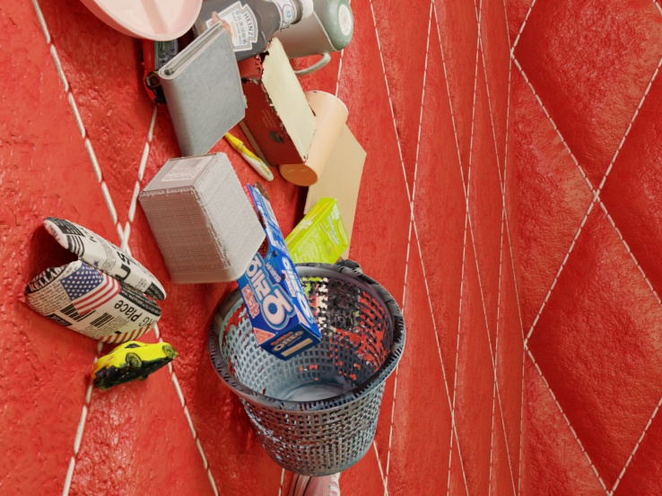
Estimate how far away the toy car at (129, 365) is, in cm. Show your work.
Edge pixels: (91, 374), (176, 352)
Real size ~ 8.6 cm
Size in pixels = sqrt((176 - 91)**2 + (374 - 352)**2) = 88 px
Focal length ~ 820 px
Depth = focal length * real size / size in pixels = 820 * 8.6 / 88 = 80.1 cm
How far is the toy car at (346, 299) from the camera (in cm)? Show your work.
Edge pixels: (344, 259), (343, 330)
Real size ~ 10.5 cm
Size in pixels = sqrt((344 - 343)**2 + (330 - 259)**2) = 71 px
Depth = focal length * real size / size in pixels = 820 * 10.5 / 71 = 121.3 cm
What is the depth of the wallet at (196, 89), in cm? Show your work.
Edge pixels: (220, 23), (183, 156)
Real size ~ 15.1 cm
Size in pixels = sqrt((220 - 183)**2 + (156 - 23)**2) = 138 px
Depth = focal length * real size / size in pixels = 820 * 15.1 / 138 = 89.7 cm
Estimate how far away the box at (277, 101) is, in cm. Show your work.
Edge pixels: (254, 57), (300, 163)
Real size ~ 15.0 cm
Size in pixels = sqrt((300 - 254)**2 + (163 - 57)**2) = 116 px
Depth = focal length * real size / size in pixels = 820 * 15.0 / 116 = 106.0 cm
